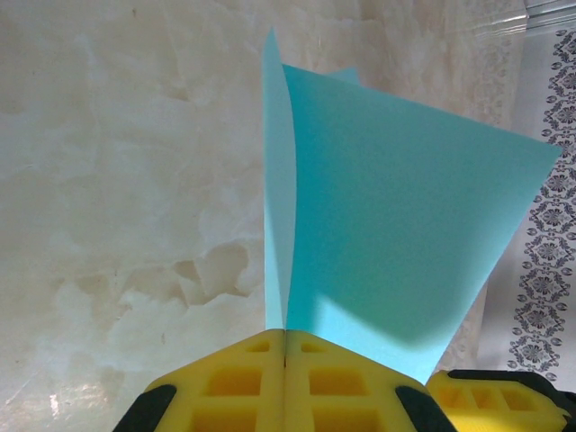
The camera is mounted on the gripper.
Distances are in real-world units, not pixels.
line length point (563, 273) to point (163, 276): 0.69 meters
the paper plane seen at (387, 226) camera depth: 0.10 meters
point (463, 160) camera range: 0.10 meters
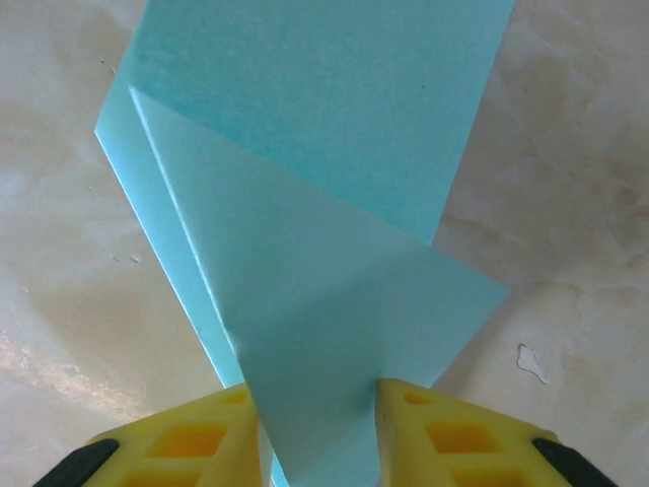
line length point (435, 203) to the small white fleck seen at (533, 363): 0.06 meters
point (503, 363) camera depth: 0.13 meters
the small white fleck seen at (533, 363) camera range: 0.13 meters
